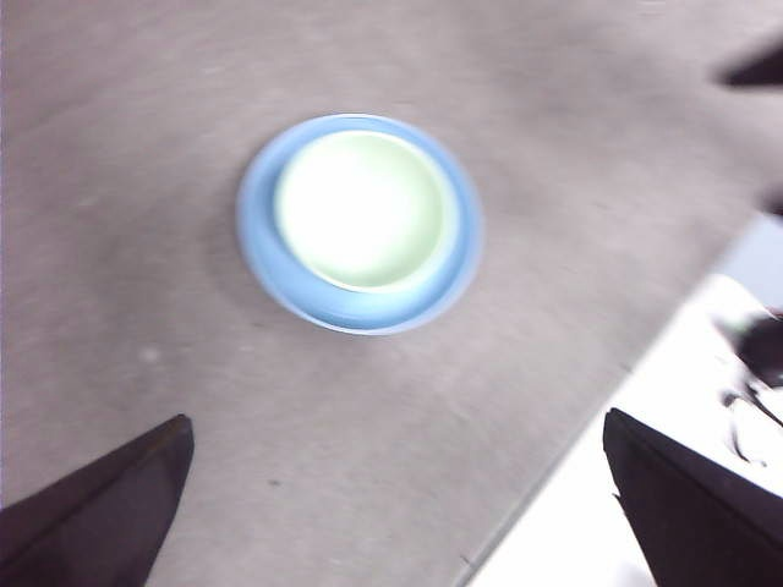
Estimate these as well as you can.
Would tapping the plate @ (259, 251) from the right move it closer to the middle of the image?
no
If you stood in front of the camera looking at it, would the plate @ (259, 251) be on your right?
yes
